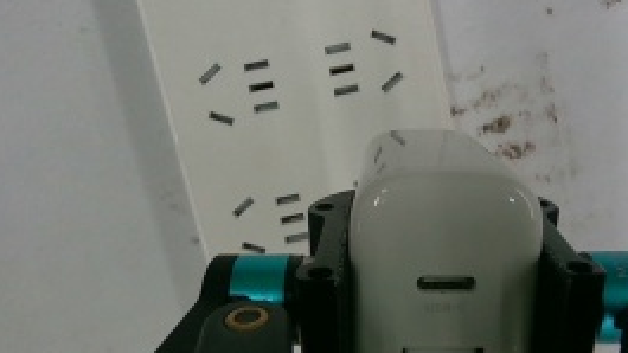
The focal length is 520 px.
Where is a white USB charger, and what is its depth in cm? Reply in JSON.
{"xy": [444, 299], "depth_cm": 8.2}
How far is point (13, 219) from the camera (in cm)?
18.8
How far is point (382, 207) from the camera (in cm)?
7.9
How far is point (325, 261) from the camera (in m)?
0.082
